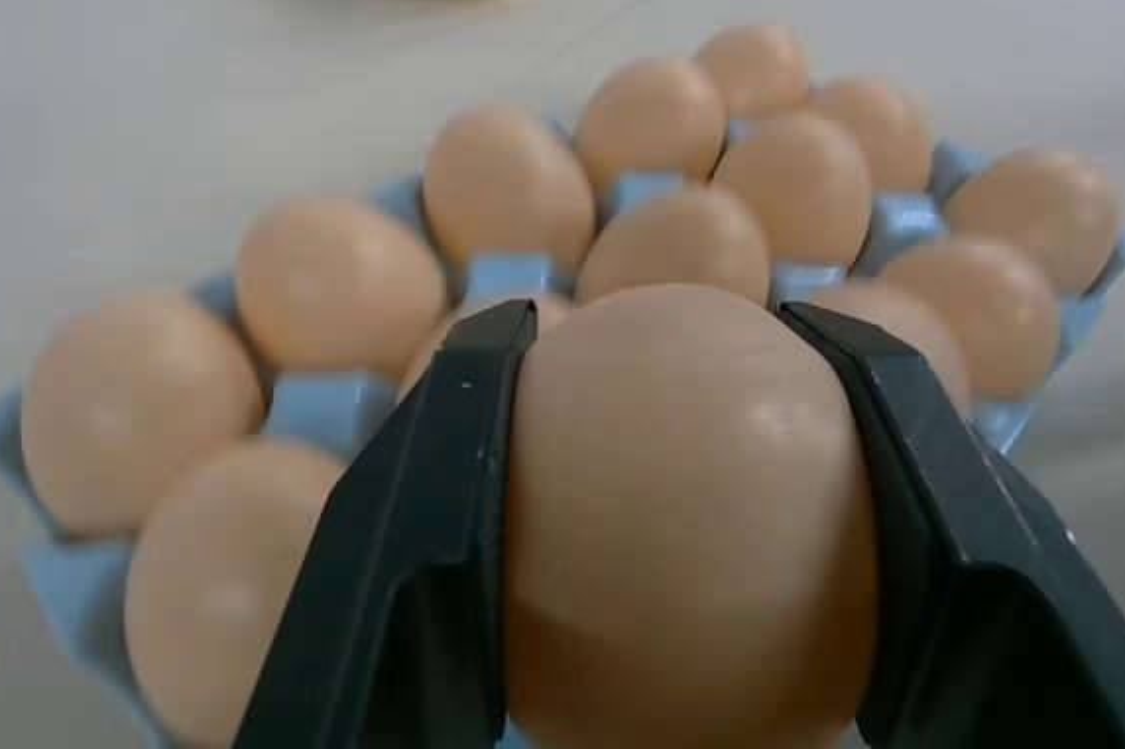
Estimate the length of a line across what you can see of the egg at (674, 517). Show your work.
True span ≈ 3.2 cm
Edge pixels: (508, 517), (872, 517)
Span in pixels = 872 - 508 = 364 px
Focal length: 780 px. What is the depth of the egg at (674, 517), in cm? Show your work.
Distance = focal length * true span / span in pixels = 780 * 3.2 / 364 = 6.9 cm
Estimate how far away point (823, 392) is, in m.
0.07
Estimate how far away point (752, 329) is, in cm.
7.9
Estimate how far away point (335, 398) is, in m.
0.15
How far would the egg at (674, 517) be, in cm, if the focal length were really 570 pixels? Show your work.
Distance = focal length * true span / span in pixels = 570 * 3.2 / 364 = 5.0 cm
